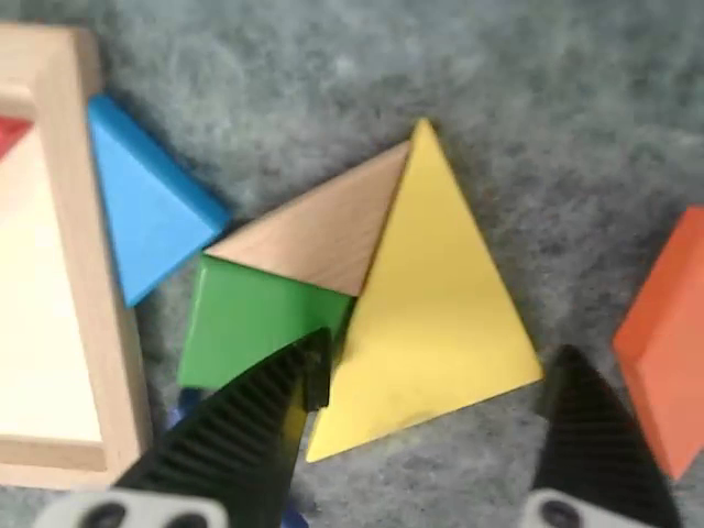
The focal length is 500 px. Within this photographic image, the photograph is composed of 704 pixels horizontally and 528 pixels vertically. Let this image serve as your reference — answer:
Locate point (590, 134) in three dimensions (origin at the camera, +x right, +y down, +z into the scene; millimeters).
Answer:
(48, -24, 98)

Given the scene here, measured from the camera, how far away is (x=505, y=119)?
98 millimetres

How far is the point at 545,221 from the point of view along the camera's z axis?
10.8 cm

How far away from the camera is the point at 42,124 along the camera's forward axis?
0.311 feet

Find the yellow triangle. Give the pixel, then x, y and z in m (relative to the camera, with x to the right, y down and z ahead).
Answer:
(439, 297), at (0.021, 0.009, 0.111)

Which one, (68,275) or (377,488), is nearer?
(68,275)

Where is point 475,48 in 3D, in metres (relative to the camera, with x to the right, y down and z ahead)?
(0.024, -0.038, 0.092)

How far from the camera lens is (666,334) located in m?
0.104

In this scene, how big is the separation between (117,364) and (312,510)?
0.079 metres

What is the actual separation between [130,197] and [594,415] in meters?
0.099

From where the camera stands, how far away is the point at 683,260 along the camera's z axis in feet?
0.324

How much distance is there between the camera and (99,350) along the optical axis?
0.119 m

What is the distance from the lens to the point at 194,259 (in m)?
0.118

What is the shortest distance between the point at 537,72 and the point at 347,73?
0.035 metres

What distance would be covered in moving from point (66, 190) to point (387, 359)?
0.079 metres

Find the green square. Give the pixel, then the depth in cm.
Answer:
(248, 320), 11.6 cm

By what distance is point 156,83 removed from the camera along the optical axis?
0.099 meters

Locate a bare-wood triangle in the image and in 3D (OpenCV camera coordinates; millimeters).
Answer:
(325, 237), at (-4, -4, 104)

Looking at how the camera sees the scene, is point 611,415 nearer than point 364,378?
Yes

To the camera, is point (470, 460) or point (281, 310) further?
point (470, 460)
